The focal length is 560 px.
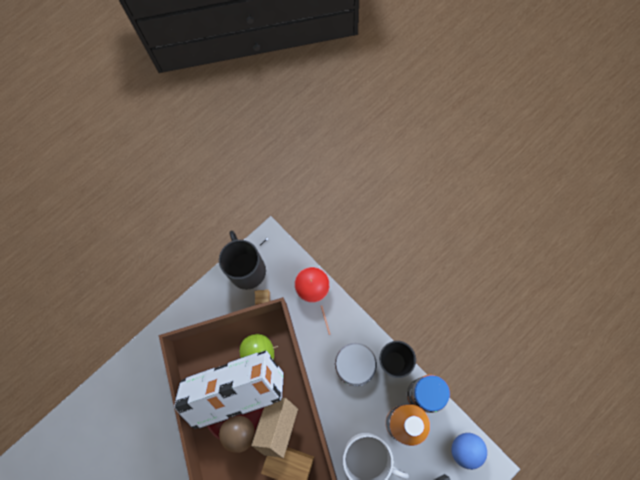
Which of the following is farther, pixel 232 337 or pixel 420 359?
pixel 420 359

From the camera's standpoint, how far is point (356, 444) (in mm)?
1116

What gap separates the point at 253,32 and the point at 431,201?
3.060 ft

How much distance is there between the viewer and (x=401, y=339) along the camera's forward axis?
1.95 metres

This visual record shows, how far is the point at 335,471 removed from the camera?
110.7cm

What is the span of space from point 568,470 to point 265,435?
1.25m

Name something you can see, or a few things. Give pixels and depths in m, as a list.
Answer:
- ball (469, 451): 1.046 m
- bottle (408, 424): 0.940 m

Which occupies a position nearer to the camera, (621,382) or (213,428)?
(213,428)

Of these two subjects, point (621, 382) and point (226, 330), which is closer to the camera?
point (226, 330)

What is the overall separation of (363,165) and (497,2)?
91.8 cm

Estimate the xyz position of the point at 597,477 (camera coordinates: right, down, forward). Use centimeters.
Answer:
(88.2, 75.4, 179.3)

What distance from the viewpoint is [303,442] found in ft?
3.68

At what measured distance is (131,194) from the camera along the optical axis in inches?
84.47

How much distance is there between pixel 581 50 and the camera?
2.25 m

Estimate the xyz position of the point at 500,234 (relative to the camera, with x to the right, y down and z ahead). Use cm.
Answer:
(65.2, -2.0, 203.9)

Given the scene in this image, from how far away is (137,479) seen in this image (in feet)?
3.67

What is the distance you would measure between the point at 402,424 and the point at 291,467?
0.24 meters

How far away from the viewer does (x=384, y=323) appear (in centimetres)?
196.3
